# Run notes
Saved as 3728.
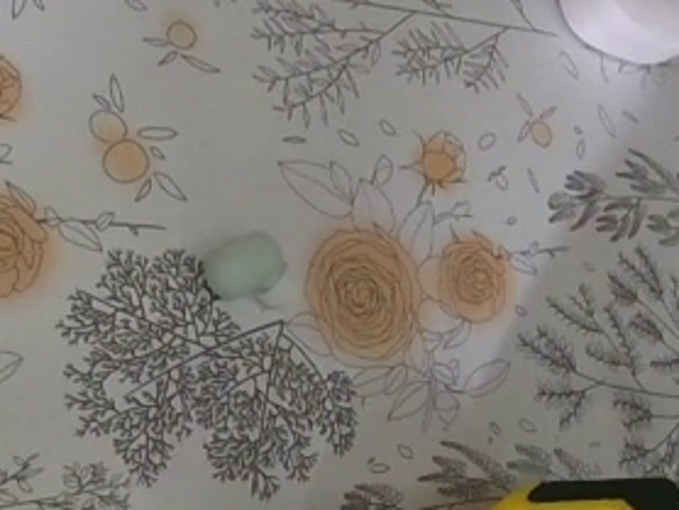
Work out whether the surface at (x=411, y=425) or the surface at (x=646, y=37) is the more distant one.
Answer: surface at (x=646, y=37)
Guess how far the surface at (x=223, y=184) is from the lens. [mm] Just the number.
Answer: 261
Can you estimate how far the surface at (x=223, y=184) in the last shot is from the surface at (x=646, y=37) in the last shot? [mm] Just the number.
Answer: 174
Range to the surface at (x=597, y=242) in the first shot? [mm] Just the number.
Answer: 335
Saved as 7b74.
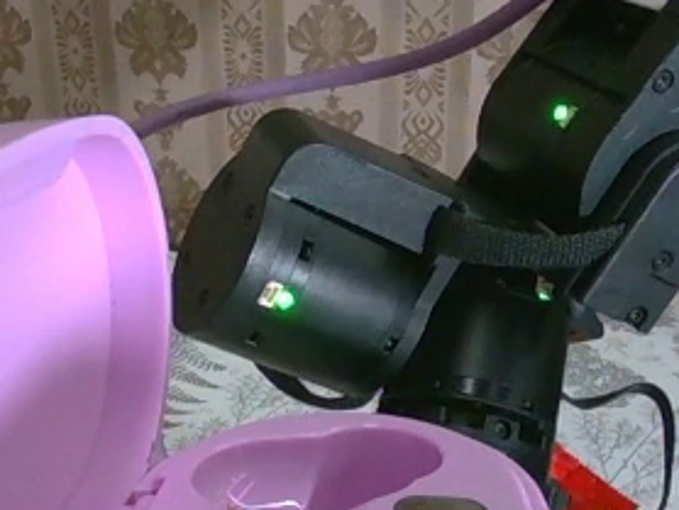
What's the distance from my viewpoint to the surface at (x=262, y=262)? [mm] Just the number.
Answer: 246
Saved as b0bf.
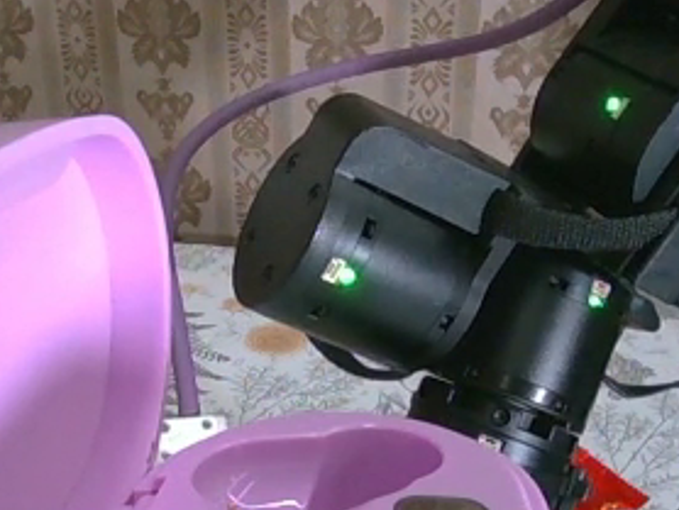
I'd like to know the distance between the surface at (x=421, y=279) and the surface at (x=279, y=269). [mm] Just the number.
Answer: 40
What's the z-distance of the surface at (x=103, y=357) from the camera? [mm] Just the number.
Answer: 101
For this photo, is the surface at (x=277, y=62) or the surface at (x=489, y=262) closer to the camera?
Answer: surface at (x=489, y=262)
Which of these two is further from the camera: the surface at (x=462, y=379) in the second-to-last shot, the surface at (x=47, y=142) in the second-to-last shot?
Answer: surface at (x=462, y=379) in the second-to-last shot
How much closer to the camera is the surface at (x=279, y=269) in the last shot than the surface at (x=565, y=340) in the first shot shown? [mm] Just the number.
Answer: 50
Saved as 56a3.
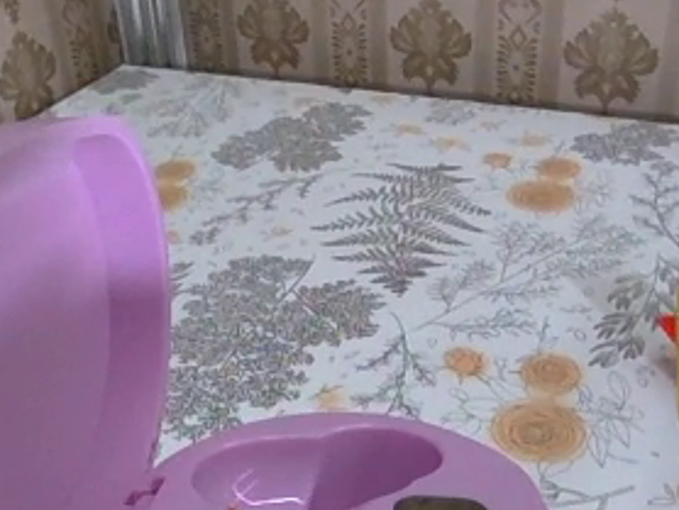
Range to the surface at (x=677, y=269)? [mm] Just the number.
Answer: 504
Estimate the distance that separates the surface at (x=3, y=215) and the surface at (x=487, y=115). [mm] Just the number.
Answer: 638
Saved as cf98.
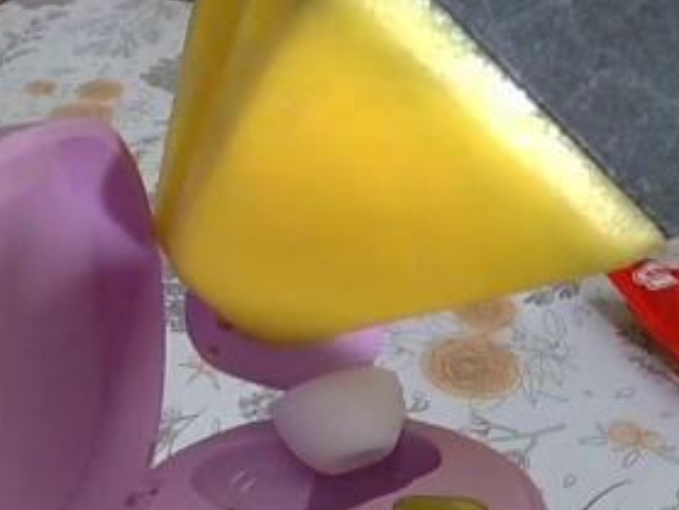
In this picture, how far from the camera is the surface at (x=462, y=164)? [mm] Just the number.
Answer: 68
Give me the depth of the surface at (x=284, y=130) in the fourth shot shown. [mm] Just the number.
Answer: 691
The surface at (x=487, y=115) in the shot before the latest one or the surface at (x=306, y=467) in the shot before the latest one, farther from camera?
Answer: surface at (x=487, y=115) in the shot before the latest one
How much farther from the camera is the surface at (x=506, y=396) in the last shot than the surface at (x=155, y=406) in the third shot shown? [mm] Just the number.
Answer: 268
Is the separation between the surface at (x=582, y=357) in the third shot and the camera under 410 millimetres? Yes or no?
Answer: yes
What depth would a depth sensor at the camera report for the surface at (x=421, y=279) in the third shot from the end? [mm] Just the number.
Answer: 268
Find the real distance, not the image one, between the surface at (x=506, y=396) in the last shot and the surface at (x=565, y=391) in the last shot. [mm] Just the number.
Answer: 24
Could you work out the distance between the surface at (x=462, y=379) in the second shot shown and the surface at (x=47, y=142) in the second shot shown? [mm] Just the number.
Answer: 214
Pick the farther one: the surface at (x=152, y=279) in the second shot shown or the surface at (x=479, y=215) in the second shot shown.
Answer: surface at (x=479, y=215) in the second shot shown
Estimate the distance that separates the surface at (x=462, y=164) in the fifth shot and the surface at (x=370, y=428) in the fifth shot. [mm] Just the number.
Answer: 33
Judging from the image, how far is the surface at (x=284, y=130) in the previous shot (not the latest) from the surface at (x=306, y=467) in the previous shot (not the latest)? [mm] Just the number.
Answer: 602
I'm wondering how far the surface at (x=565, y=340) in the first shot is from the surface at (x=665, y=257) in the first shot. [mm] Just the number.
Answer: 64
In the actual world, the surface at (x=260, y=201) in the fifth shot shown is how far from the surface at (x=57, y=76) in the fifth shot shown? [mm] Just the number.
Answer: 587
